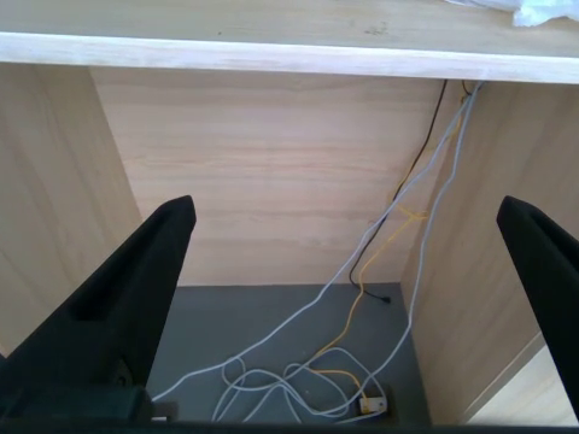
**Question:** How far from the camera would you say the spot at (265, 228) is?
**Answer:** Looks like 1.093 m.

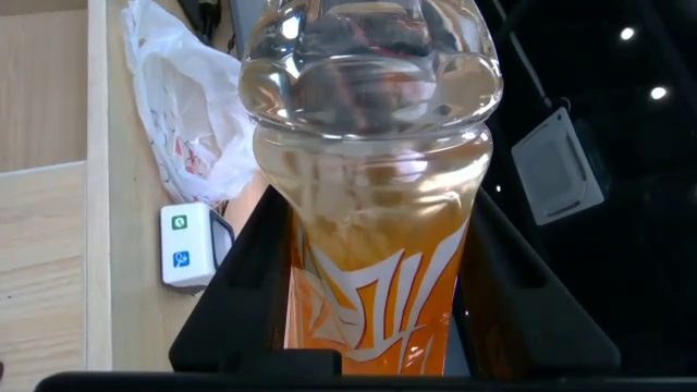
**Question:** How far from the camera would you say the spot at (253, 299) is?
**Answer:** Looks like 0.078 m.

